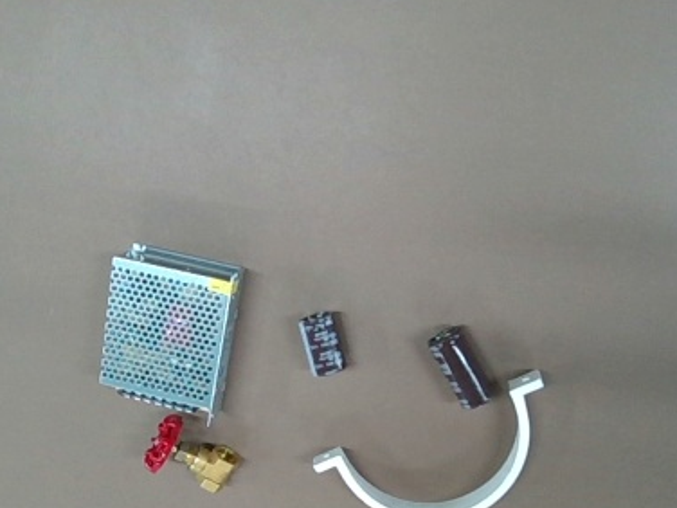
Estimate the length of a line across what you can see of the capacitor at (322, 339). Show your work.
Actual span: about 4.9 cm
Edge pixels: (316, 315), (331, 374)
Span in the image = sqrt((331 - 316)^2 + (374 - 315)^2) = 61 px
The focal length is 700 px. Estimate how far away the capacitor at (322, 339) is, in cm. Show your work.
Distance = focal length * actual span / span in the image = 700 * 4.9 / 61 = 56.2 cm
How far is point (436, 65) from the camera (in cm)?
51.7
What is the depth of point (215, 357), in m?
0.559
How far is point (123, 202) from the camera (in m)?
0.578
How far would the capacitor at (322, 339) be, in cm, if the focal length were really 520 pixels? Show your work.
Distance = focal length * actual span / span in the image = 520 * 4.9 / 61 = 41.8 cm
